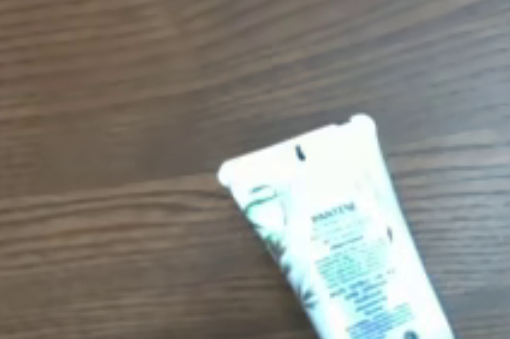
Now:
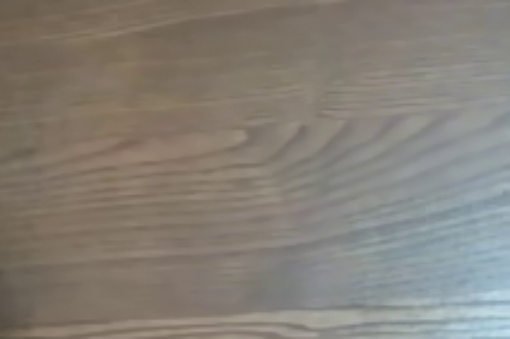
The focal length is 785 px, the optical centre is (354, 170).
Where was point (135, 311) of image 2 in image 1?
[4, 187]
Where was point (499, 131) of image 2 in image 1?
out of view
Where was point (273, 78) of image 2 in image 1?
out of view
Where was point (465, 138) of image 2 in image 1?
out of view
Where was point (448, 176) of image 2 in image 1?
out of view
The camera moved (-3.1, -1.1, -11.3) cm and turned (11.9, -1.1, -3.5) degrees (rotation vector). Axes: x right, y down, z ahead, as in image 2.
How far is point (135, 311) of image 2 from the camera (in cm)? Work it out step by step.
In image 1: (4, 187)
Lens distortion: small
Corrected for the turn = (4, 187) rotated by (-11.9, 1.1, 3.5) degrees = (9, 331)
Shift in x = 9 - 135 = -126 px
Pixels from centre = 9 - 354 = -345 px
Depth = (focal length * move right - pixels from centre * move ahead) / shift = (785 * (-3.1) - (-345) * (-11.3)) / (-126) = (-2433.5 - 3898.5) / (-126) = -6332 / (-126) = 50.3 cm
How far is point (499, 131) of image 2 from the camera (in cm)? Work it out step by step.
In image 1: out of view, so can't triangulate
Depth by eye ~ 51.1 cm
